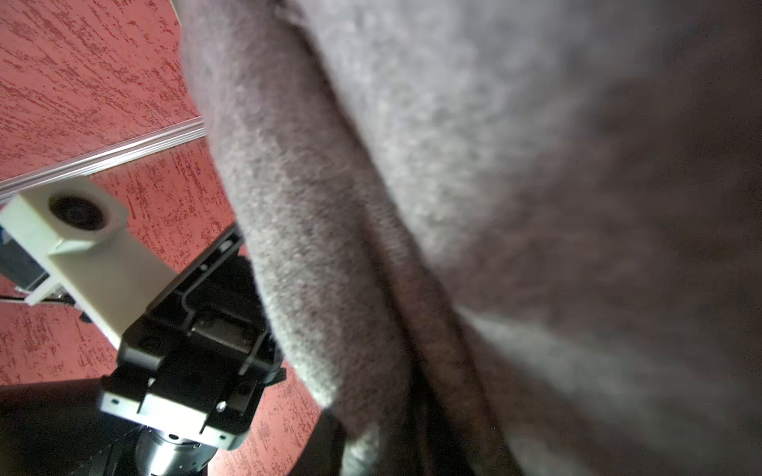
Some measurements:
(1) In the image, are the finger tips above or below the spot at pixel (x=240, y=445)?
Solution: above
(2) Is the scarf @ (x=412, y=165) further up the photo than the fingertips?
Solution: yes
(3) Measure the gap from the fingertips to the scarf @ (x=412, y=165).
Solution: about 7.7 cm
